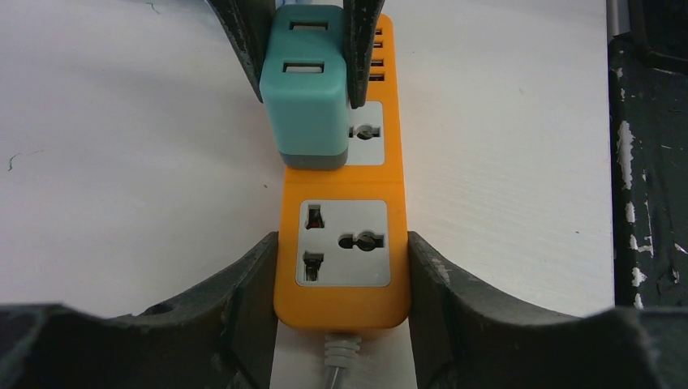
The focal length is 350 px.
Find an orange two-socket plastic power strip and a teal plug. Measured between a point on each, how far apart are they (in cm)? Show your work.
Orange two-socket plastic power strip: pixel (335, 308), depth ≈ 11.8 cm
Teal plug: pixel (304, 65), depth ≈ 10.6 cm
Difference in the image plane ≈ 7.8 cm
Depth difference = 11.8 - 10.6 = 1.2 cm
Total distance = √(difference in the image plane² + depth difference²) = √(7.8² + 1.2²) = 7.9 cm
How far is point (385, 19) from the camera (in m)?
0.183
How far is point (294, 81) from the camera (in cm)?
10.3
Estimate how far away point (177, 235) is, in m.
0.167
